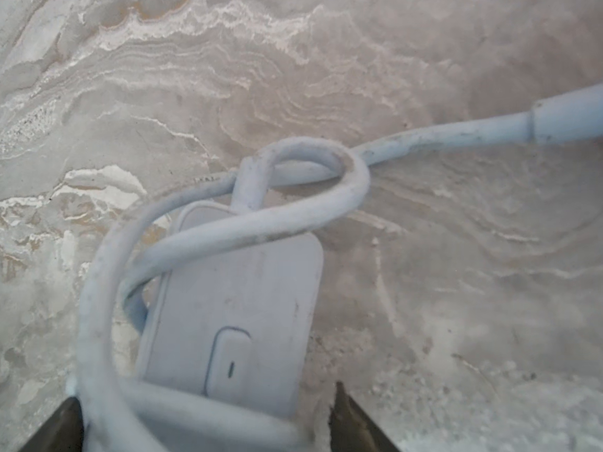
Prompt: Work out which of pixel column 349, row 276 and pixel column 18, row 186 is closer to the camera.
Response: pixel column 349, row 276

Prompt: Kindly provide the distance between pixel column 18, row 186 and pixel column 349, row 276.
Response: about 17 cm

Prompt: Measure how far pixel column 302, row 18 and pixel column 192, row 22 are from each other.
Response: about 5 cm

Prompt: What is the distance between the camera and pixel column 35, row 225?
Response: about 15 cm

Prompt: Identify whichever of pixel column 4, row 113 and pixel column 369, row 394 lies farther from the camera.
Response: pixel column 4, row 113

